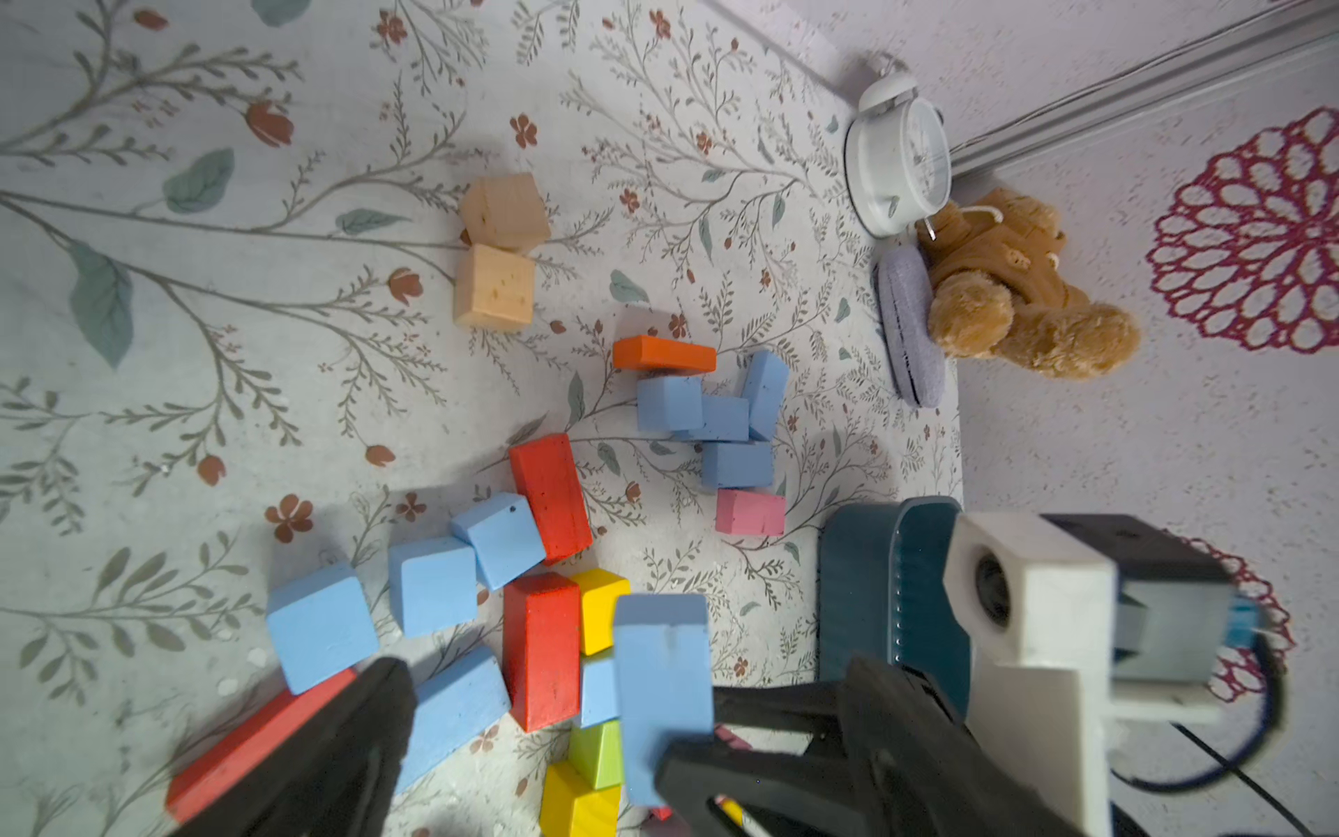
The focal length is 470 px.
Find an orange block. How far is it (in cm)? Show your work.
Pixel: (664, 353)
Opposite edges: (612, 351), (716, 357)
Span in the image = √((716 - 612)² + (357 - 351)²) = 104 px
Real span ≈ 6.8 cm
Distance from the camera = focal length × real span / span in the image = 470 × 6.8 / 104 = 30.7 cm
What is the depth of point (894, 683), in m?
0.076
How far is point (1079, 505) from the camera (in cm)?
57.6
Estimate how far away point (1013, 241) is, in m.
0.545
